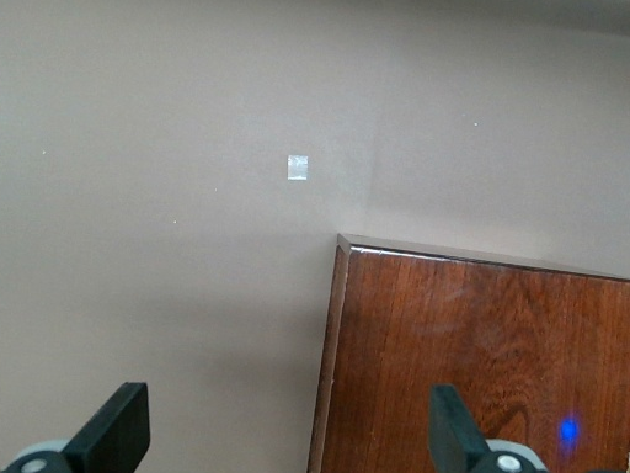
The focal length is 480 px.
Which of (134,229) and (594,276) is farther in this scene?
(134,229)

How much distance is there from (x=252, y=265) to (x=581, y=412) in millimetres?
375

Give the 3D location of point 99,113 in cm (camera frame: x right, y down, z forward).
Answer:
(-26.6, -15.1, 58.2)

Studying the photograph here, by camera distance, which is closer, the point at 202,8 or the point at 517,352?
the point at 517,352

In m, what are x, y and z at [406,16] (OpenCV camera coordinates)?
(0.114, -0.274, 0.581)

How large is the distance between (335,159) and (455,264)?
0.821 feet

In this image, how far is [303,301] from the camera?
59.7cm

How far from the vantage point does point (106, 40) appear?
577 millimetres

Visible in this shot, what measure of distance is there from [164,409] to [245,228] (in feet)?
0.810

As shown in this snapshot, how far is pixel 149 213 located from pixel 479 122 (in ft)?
1.397

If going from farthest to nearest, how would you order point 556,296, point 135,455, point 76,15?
1. point 76,15
2. point 556,296
3. point 135,455

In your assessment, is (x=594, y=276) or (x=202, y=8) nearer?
(x=594, y=276)

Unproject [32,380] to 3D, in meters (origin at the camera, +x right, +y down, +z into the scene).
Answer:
(-0.350, 0.177, 0.597)

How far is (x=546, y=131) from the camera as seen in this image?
592mm

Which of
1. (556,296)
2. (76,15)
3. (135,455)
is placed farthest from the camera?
(76,15)

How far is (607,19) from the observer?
58.5 centimetres

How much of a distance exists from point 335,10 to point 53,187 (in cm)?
41.1

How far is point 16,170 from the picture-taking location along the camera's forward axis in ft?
1.916

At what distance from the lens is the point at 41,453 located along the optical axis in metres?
0.114

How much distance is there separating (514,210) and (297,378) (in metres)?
0.346

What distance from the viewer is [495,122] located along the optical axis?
590mm

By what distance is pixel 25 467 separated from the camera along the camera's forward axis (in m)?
0.108

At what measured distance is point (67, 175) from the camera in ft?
1.920
